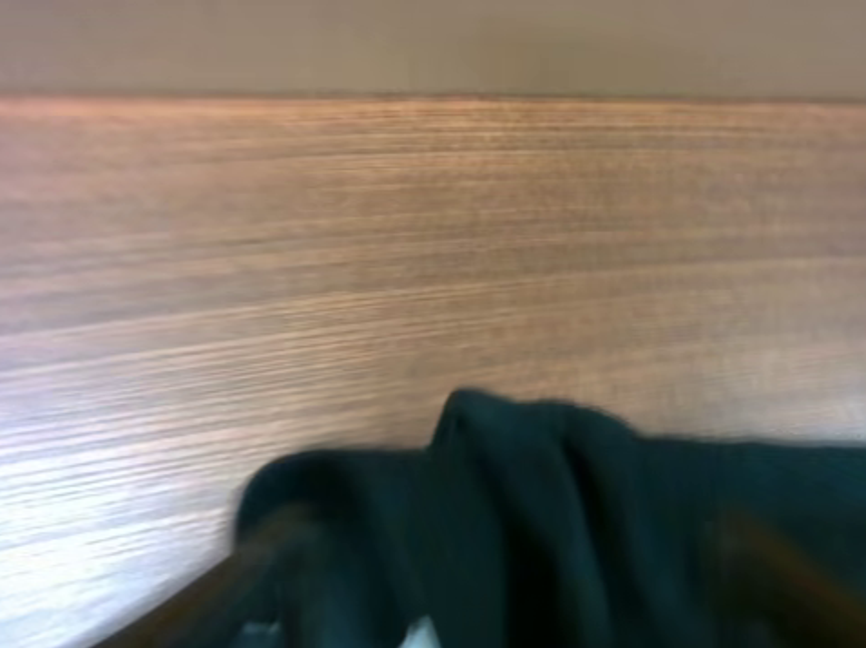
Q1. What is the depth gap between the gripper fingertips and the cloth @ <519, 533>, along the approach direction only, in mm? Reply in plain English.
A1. Ignoring sideways offset, the cloth @ <519, 533> is ahead of the fingertips along the tool axis by 83 millimeters.

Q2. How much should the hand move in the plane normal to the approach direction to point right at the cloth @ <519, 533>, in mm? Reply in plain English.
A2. To line the gripper up with the cloth @ <519, 533> in its own frame, it should move 1 millimeter right and 84 millimeters down.

